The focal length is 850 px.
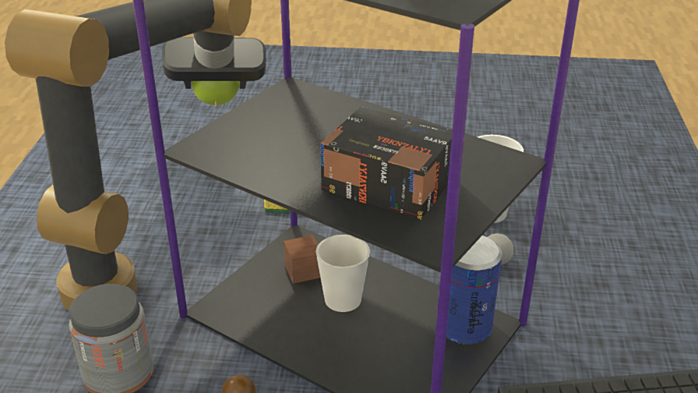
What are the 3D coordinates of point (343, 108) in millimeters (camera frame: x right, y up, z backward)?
(-7, 105, -1011)

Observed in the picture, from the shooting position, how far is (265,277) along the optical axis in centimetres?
111.6

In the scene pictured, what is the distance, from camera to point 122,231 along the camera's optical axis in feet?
3.432

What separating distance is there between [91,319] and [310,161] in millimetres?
287

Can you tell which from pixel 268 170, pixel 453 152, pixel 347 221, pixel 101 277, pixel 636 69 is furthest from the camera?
pixel 636 69

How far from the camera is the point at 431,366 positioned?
3.233 ft

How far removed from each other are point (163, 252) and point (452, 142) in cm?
60.4

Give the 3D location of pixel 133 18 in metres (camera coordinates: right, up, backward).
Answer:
(-0.249, 0.206, -0.978)

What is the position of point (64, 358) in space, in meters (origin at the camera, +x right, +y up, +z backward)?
(-0.337, -0.191, -1.001)

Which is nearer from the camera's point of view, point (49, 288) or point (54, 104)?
point (54, 104)

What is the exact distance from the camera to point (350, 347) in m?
1.010

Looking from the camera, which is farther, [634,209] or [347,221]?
[634,209]

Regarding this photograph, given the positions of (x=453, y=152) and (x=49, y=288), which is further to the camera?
(x=49, y=288)

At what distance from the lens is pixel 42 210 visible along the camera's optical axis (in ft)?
3.292

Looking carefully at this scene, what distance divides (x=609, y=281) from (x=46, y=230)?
71.7 cm

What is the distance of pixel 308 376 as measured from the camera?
3.189ft

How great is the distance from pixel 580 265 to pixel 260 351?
45.1 cm

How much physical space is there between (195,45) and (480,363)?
0.585 m

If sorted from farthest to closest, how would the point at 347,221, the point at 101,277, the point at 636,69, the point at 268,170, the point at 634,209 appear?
the point at 636,69 > the point at 634,209 > the point at 101,277 > the point at 268,170 > the point at 347,221

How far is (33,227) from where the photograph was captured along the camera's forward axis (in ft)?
3.987

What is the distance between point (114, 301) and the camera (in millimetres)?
923

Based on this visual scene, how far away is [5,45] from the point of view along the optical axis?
0.898m

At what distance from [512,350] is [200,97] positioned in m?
0.616
